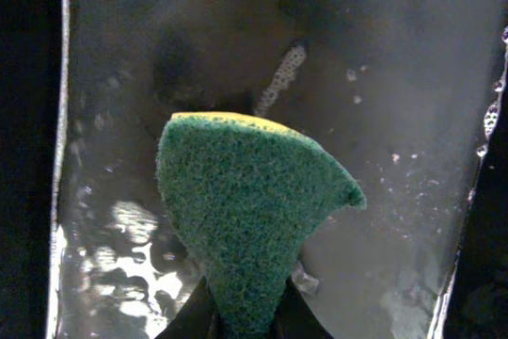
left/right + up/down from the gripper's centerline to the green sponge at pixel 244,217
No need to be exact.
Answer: 0 cm right, 3 cm up
